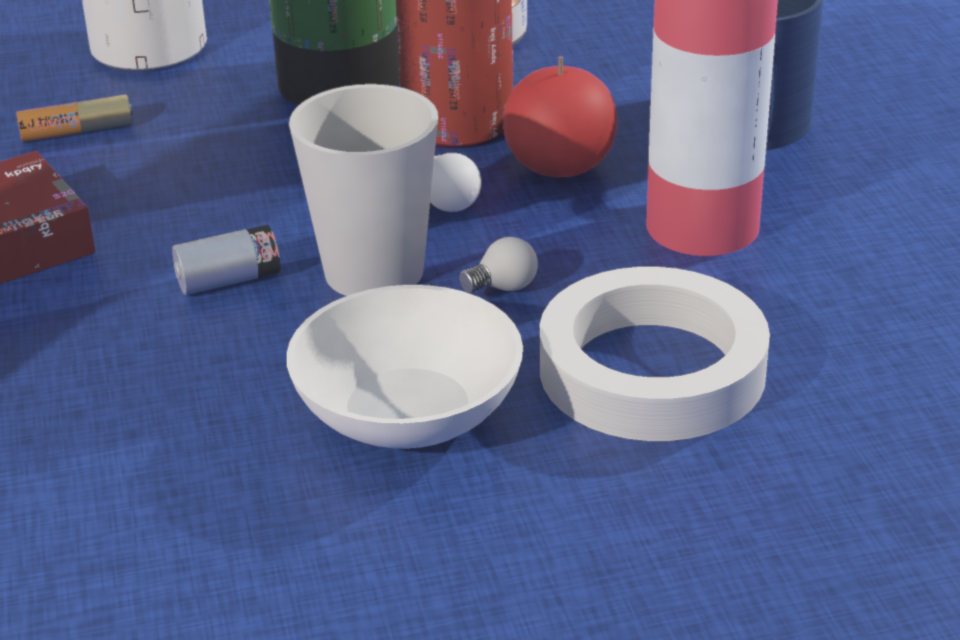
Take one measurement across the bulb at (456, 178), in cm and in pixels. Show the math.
Real size ~ 3.1 cm
Endpoints: (453, 211), (459, 154)
Apparent size = sqrt((459 - 453)**2 + (211 - 154)**2) = 57 px
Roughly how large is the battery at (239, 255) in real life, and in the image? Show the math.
Real size ~ 5.3 cm
Endpoints: (175, 271), (277, 247)
Apparent size = sqrt((277 - 175)**2 + (271 - 247)**2) = 105 px
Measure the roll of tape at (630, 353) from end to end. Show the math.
Real size ~ 10.4 cm
Endpoints: (540, 353), (767, 353)
Apparent size = 767 - 540 = 227 px
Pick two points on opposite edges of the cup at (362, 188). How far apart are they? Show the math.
Real size ~ 6.1 cm
Endpoints: (307, 197), (431, 177)
Apparent size = sqrt((431 - 307)**2 + (197 - 177)**2) = 126 px
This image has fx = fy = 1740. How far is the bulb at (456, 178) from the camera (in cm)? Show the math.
Depth = focal length * real size / apparent size = 1740 * 3.1 / 57 = 94.6 cm
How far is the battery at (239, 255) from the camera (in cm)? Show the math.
Depth = focal length * real size / apparent size = 1740 * 5.3 / 105 = 87.8 cm
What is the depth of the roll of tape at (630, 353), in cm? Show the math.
Depth = focal length * real size / apparent size = 1740 * 10.4 / 227 = 79.7 cm
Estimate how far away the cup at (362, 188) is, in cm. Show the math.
Depth = focal length * real size / apparent size = 1740 * 6.1 / 126 = 84.2 cm
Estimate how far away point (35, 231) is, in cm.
89.8
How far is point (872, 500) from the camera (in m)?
0.75
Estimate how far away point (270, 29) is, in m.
1.15
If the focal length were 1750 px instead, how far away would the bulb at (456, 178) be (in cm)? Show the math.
Depth = focal length * real size / apparent size = 1750 * 3.1 / 57 = 95.2 cm
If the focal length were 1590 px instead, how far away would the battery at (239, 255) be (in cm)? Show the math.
Depth = focal length * real size / apparent size = 1590 * 5.3 / 105 = 80.3 cm
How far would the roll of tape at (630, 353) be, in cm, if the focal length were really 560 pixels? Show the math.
Depth = focal length * real size / apparent size = 560 * 10.4 / 227 = 25.7 cm
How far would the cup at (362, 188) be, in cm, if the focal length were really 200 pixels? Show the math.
Depth = focal length * real size / apparent size = 200 * 6.1 / 126 = 9.7 cm
